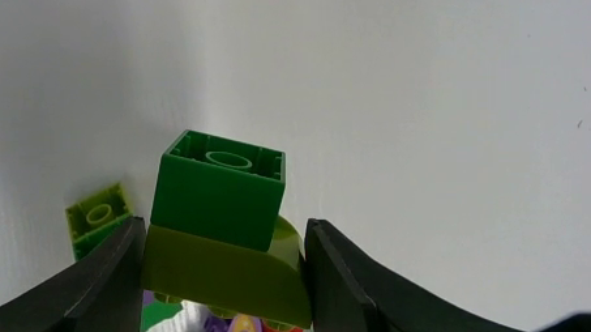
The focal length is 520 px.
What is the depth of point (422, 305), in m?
0.085
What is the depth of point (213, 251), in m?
0.131
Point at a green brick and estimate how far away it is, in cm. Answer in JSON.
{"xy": [219, 190], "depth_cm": 12.7}
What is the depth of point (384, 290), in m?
0.092
